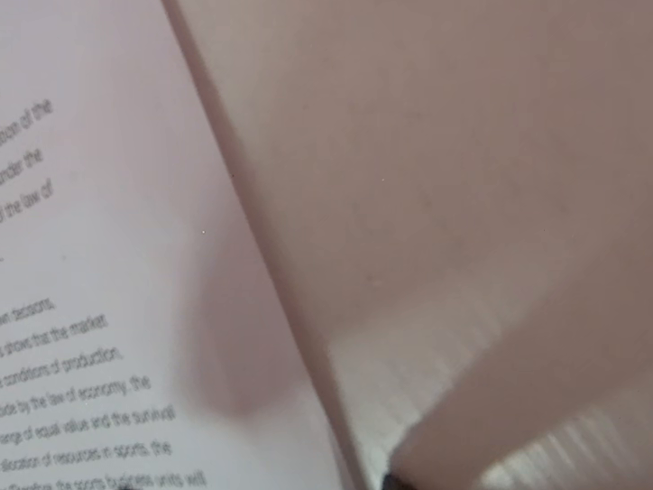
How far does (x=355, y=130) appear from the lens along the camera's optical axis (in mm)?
82

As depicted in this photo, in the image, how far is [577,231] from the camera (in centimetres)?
7.6

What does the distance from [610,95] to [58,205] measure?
91 mm

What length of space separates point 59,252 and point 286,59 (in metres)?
0.061

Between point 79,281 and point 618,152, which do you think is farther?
point 79,281

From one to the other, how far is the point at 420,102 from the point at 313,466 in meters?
0.060

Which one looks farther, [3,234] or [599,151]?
[3,234]

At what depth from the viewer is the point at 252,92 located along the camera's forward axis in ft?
0.282

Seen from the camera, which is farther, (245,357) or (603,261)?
(245,357)

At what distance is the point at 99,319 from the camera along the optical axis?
11.5 centimetres

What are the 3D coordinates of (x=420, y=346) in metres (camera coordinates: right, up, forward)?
(0.012, -0.013, 0.089)

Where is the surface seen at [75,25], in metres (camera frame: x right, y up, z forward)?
(-0.042, 0.034, 0.094)

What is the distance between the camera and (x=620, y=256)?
7.5 centimetres

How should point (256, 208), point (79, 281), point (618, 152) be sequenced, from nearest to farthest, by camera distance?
point (618, 152) < point (256, 208) < point (79, 281)

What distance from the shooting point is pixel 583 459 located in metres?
0.086

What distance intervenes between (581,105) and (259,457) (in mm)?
74

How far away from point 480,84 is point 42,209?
0.270 feet

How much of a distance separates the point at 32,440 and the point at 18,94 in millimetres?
75

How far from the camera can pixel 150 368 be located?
0.372 feet

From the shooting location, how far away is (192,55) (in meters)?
0.087

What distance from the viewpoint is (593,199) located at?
0.074 m

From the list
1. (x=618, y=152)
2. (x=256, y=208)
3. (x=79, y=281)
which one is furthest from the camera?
(x=79, y=281)

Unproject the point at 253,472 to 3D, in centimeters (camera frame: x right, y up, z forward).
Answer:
(-1.4, -3.7, 11.1)
